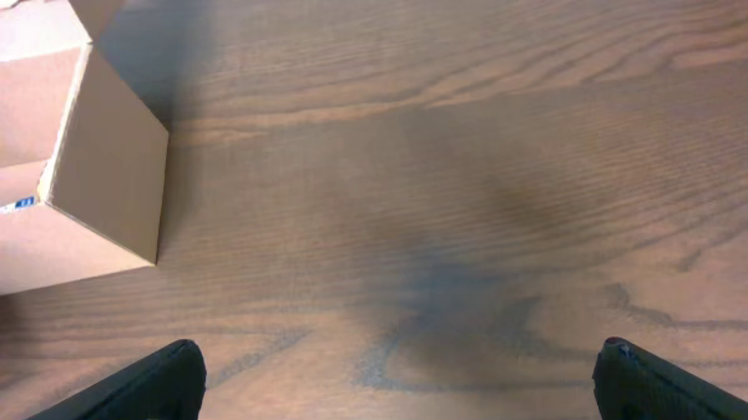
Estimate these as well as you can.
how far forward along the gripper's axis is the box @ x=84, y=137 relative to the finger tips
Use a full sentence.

Along where the gripper points, the separation between its tips and the box @ x=84, y=137 is 7.1 in.

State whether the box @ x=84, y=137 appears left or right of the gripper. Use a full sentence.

With the gripper as reference, the box @ x=84, y=137 sits to the left.

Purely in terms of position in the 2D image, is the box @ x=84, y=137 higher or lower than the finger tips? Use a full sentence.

In the 2D image, the box @ x=84, y=137 appears higher than the finger tips.

